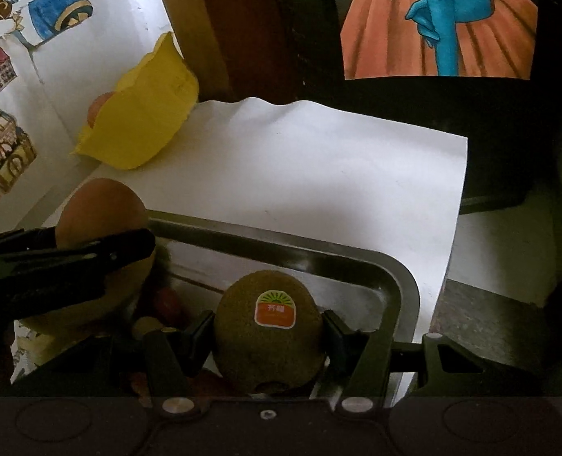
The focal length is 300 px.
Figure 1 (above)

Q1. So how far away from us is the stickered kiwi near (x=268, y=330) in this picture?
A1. 4.4 inches

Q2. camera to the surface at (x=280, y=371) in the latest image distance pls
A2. 4.2 inches

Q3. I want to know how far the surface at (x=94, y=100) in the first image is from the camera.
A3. 15.7 inches

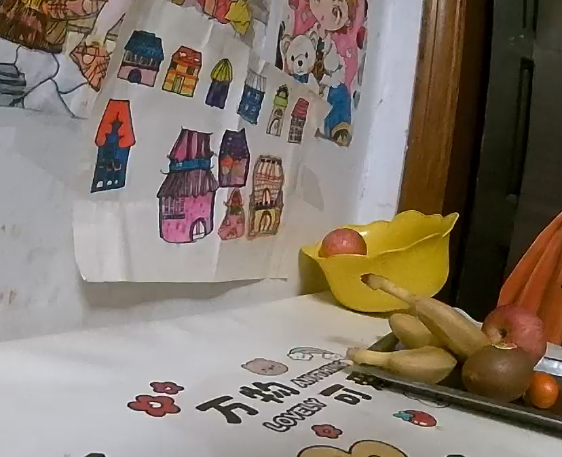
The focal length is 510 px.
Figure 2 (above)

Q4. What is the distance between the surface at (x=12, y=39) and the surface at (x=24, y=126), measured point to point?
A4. 2.7 inches

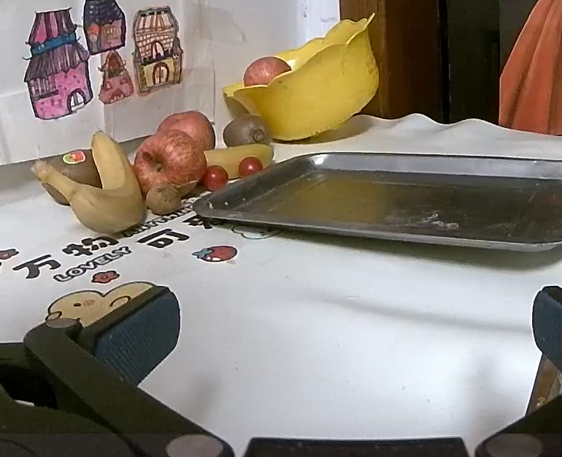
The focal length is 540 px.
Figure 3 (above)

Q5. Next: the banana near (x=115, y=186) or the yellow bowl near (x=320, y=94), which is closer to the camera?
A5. the banana

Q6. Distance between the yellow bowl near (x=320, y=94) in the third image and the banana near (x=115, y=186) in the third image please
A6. 11.3 inches

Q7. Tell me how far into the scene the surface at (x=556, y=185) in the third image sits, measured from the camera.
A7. 16.7 inches

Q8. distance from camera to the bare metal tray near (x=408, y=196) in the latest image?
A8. 17.6 inches

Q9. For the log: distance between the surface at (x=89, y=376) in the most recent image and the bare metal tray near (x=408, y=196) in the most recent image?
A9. 15.7 inches

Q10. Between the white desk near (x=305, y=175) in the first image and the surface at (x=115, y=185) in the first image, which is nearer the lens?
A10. the surface at (x=115, y=185) in the first image

